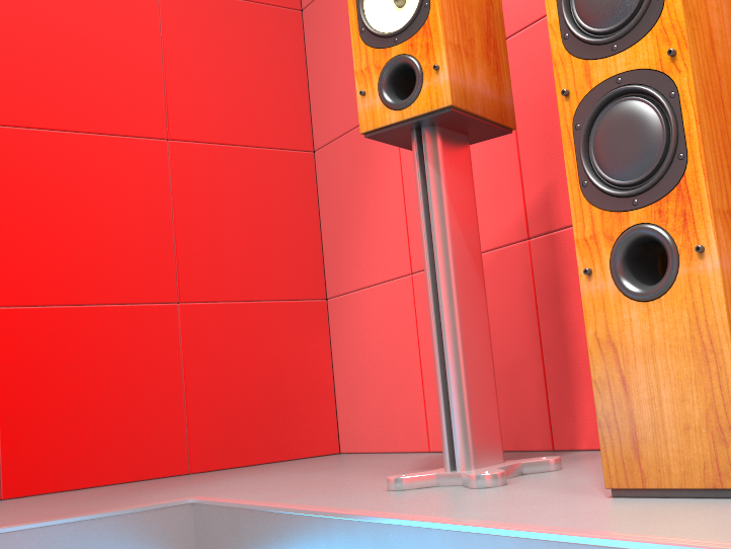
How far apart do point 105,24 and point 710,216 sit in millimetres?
2155

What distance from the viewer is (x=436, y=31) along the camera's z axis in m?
1.56

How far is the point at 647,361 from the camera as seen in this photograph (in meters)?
1.12

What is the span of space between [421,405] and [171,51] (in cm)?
134

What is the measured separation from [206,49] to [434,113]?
5.02 ft

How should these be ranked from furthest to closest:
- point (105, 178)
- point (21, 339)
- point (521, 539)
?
point (105, 178) → point (21, 339) → point (521, 539)

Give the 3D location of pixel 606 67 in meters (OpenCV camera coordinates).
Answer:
(0.32, -0.28, 1.18)

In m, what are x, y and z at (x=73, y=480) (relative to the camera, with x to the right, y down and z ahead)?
(-0.78, 0.55, 2.47)

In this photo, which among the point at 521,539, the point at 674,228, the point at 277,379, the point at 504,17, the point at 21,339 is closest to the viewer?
the point at 521,539

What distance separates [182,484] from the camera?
2254mm

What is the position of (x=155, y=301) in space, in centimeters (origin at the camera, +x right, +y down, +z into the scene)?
(-61, 8, 267)

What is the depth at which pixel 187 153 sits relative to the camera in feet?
9.18

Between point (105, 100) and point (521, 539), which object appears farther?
point (105, 100)

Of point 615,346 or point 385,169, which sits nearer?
point 615,346

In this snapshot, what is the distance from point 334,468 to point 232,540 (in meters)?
0.64

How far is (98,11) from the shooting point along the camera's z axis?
273cm

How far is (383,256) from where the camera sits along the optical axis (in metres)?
2.67

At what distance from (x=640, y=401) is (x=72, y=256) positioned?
73.4 inches

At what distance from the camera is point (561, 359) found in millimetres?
2028

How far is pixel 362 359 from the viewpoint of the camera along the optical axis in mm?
2769

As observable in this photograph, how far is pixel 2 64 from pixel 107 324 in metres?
0.77

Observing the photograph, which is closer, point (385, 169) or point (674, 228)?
point (674, 228)

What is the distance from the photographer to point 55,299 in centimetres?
252
